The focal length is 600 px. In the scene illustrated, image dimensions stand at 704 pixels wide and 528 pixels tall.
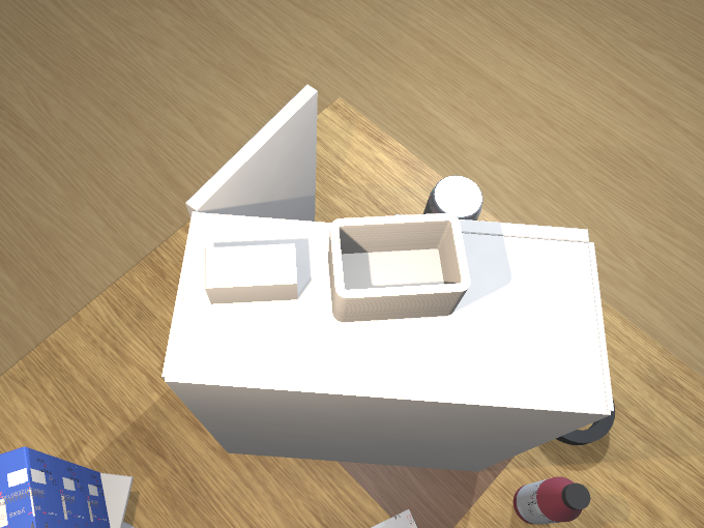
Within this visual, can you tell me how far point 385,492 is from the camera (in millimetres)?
867

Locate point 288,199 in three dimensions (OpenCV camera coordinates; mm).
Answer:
(-78, -79, 736)

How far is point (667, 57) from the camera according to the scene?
83.08 inches

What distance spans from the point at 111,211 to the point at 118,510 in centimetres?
123.6

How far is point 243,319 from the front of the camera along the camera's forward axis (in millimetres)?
515

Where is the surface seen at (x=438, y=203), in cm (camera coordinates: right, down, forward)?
(13.4, -9.4, 95.0)

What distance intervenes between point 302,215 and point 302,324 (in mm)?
322

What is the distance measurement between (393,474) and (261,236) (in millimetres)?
489

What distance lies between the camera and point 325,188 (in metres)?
1.08

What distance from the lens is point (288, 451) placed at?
0.82 meters

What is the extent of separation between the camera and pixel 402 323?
0.52 m

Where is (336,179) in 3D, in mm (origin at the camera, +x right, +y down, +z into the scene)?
(-27, -151, 1088)

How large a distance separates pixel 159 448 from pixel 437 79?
5.050 feet

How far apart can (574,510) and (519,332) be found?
0.35 m

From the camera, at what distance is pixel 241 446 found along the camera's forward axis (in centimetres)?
80.5

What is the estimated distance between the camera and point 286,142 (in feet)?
2.08

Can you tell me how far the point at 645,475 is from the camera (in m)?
0.90

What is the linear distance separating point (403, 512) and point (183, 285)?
20.20 inches
